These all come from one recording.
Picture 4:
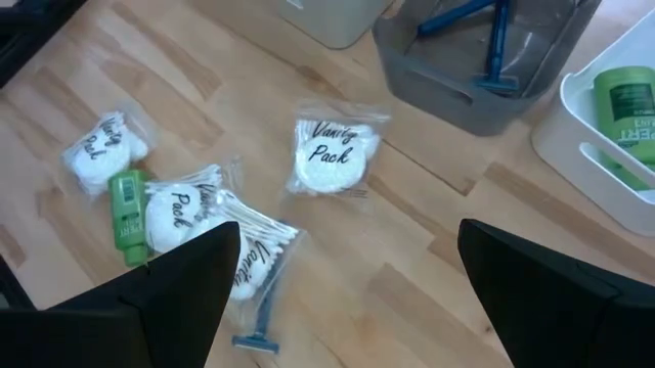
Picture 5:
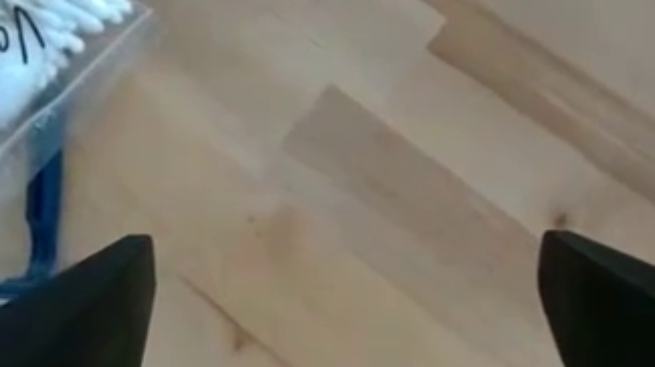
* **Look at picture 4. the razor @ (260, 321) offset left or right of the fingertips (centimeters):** left 7
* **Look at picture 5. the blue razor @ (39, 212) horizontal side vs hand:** left
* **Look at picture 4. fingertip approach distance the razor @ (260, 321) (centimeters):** 14
